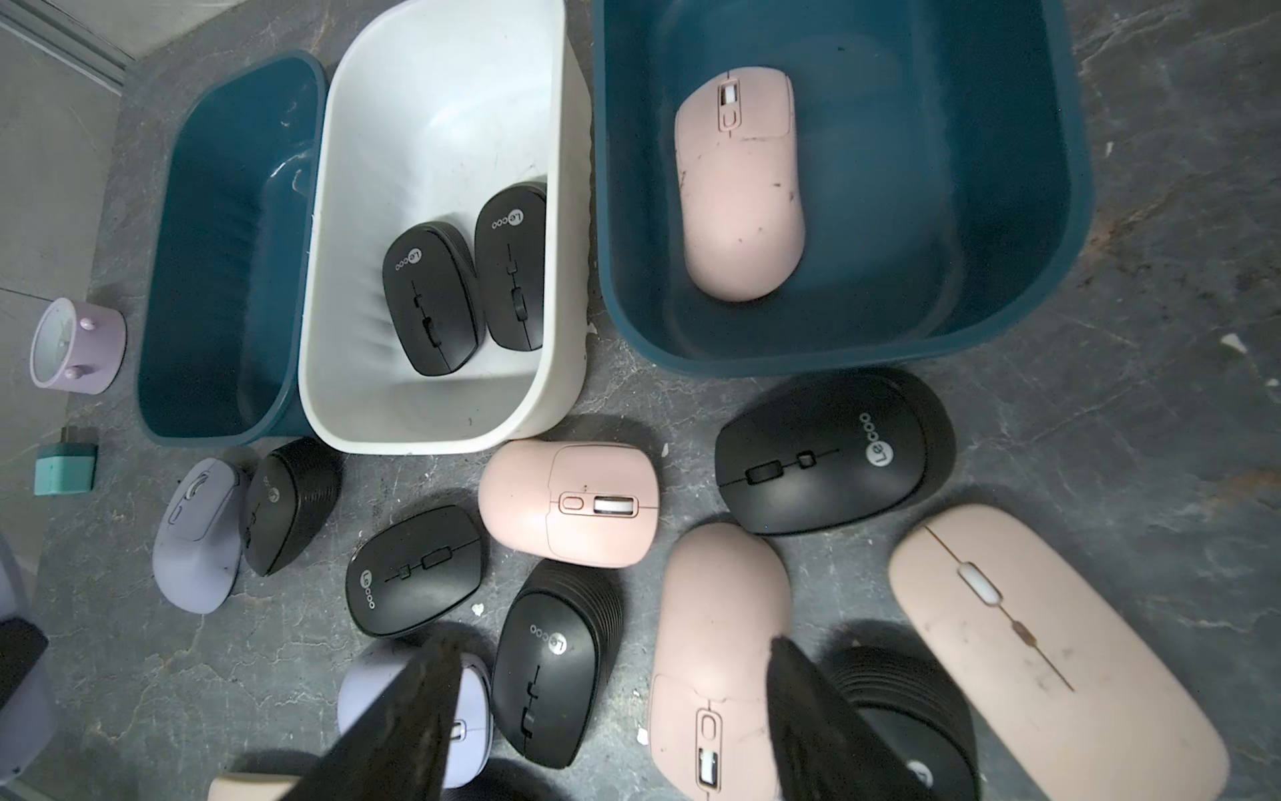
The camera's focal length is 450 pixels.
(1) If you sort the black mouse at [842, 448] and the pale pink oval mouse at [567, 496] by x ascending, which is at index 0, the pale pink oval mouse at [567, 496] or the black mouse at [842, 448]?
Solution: The pale pink oval mouse
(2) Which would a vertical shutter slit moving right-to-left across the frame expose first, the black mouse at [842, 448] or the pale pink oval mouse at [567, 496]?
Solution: The black mouse
